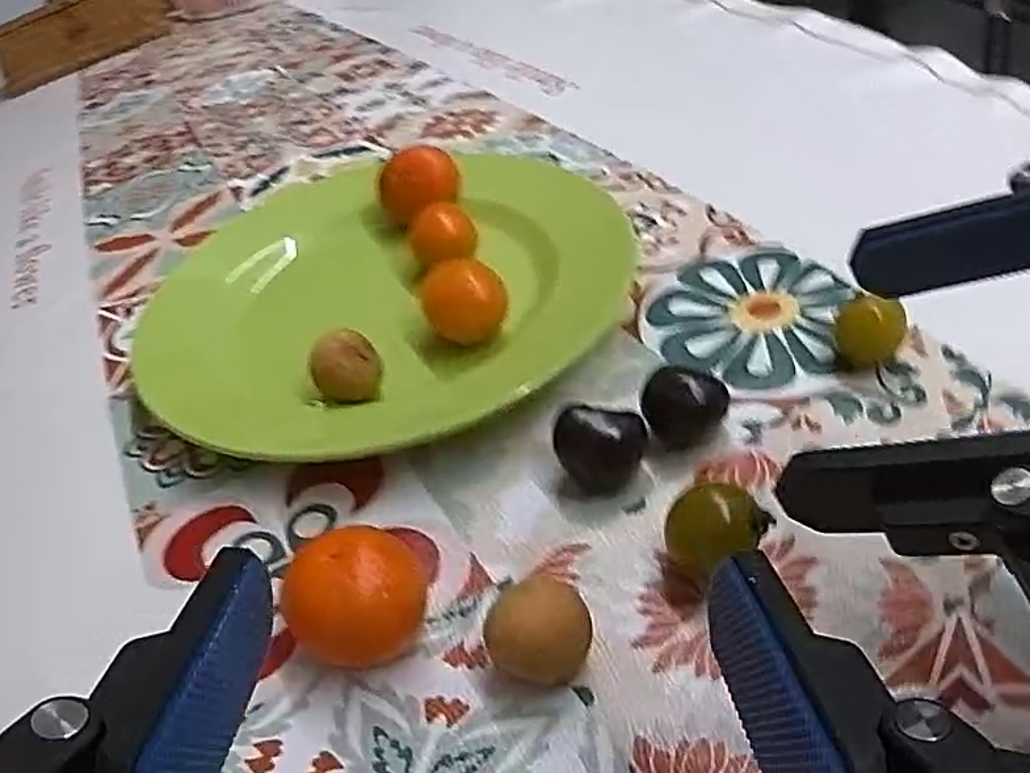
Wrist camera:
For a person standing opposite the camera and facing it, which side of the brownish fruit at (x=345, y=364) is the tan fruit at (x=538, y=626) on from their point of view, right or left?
left
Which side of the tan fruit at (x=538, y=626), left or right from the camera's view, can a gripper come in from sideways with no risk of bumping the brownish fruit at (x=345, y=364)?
right
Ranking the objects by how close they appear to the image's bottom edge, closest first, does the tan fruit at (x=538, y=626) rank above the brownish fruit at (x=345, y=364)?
yes
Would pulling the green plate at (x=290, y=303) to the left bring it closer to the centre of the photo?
no
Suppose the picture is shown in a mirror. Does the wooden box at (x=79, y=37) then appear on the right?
yes
